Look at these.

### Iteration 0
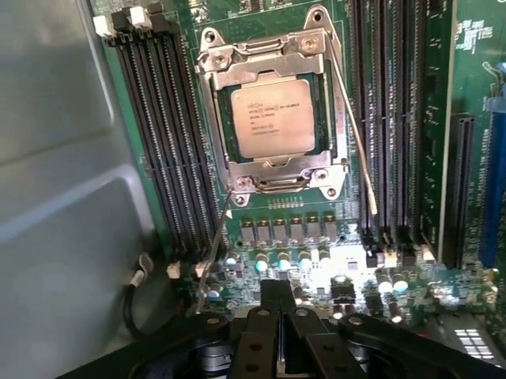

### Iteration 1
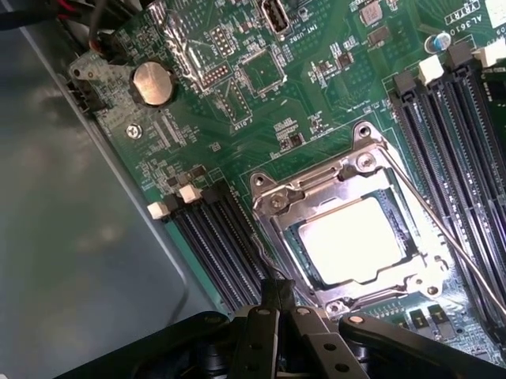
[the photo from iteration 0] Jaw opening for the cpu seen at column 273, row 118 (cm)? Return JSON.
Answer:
{"answer_cm": 4.4}
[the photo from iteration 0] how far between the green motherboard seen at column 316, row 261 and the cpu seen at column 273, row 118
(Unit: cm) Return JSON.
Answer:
{"answer_cm": 9.8}
